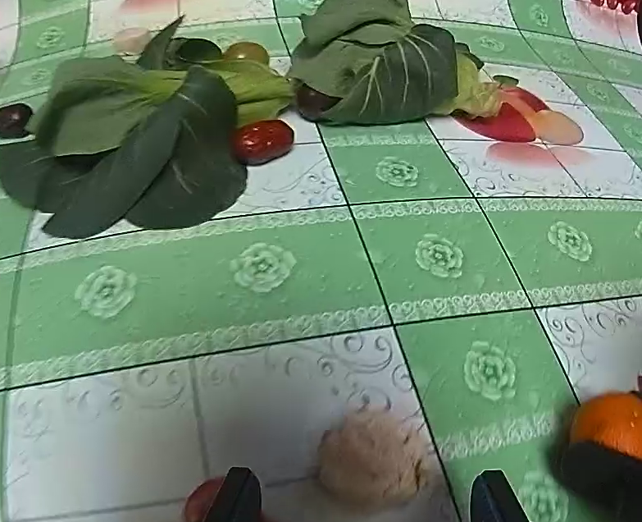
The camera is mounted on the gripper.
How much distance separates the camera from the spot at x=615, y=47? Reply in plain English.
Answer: 393 millimeters or so.
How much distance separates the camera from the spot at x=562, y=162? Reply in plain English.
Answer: 254 millimeters or so.
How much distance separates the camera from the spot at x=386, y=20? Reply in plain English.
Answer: 251 millimeters or so.
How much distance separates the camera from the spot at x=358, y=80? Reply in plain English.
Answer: 233 millimeters or so.
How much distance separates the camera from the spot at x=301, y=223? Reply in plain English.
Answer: 201 millimeters or so.
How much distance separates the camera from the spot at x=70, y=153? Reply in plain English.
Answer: 191 millimeters or so.
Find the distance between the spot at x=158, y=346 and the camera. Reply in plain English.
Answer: The spot at x=158, y=346 sits about 160 millimeters away.
